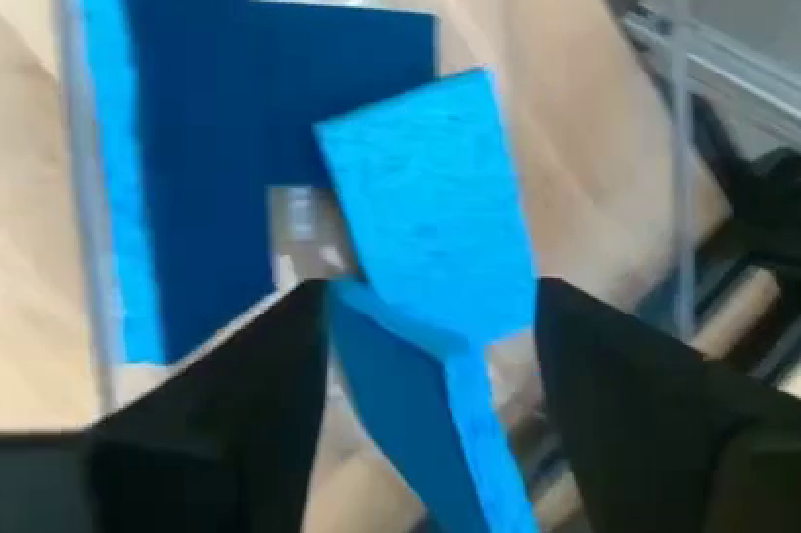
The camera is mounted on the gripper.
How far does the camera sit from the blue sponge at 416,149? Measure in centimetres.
Approximately 20.7 cm

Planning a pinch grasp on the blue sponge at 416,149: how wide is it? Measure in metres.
Approximately 0.058 m

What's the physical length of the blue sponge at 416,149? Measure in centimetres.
Approximately 8.4 cm

